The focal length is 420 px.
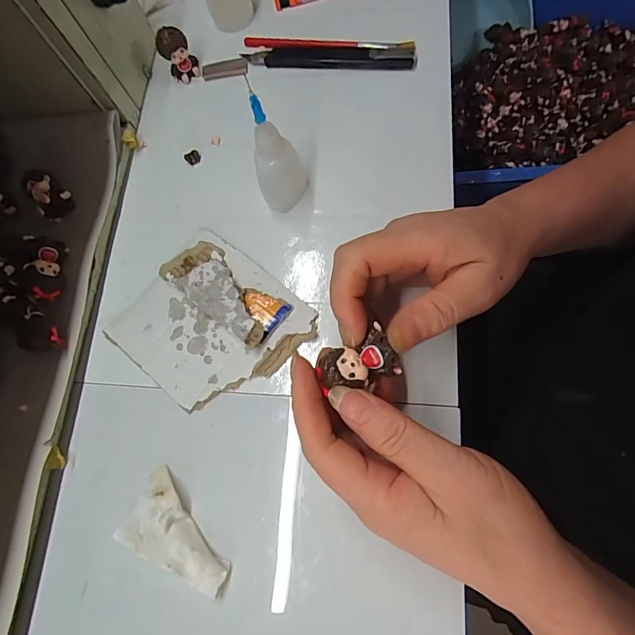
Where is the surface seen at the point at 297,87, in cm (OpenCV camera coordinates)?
(-1.6, -18.6, 33.9)

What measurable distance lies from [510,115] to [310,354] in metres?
0.61

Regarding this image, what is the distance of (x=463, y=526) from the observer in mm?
172

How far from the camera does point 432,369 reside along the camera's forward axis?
0.850ft

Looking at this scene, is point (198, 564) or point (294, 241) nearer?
point (198, 564)

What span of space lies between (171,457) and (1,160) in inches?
10.39

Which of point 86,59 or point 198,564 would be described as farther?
point 86,59

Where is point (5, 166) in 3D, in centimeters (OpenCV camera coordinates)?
(-24.1, -11.7, 32.4)

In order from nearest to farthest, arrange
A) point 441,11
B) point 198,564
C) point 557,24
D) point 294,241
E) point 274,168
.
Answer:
point 198,564, point 274,168, point 294,241, point 441,11, point 557,24

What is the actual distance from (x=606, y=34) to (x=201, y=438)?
0.92m

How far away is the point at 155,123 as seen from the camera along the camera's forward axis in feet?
1.15

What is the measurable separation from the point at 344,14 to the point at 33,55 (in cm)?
24.2

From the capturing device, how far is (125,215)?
1.078ft

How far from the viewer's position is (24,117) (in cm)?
33.1

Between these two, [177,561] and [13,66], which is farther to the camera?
[13,66]

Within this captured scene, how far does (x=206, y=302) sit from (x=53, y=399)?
118 mm

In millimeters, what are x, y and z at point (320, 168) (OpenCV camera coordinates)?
(3, -115, 322)

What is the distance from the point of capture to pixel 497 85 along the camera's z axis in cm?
69.9

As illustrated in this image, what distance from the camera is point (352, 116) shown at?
1.078 ft

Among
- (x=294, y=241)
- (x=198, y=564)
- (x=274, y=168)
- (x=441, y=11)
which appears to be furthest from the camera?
(x=441, y=11)

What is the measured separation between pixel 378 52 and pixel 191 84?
0.517ft

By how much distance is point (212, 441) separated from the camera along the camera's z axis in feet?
0.88

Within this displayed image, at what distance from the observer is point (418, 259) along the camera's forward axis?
206 millimetres
